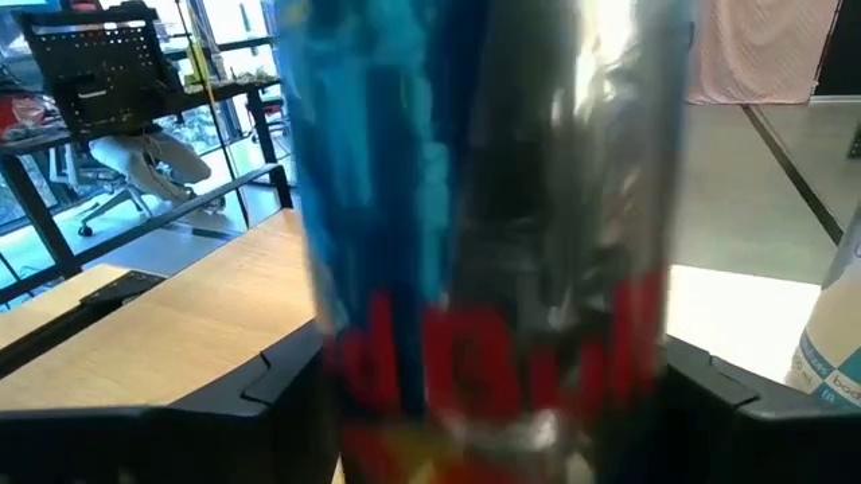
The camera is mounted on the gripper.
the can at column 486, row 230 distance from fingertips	0.055 m
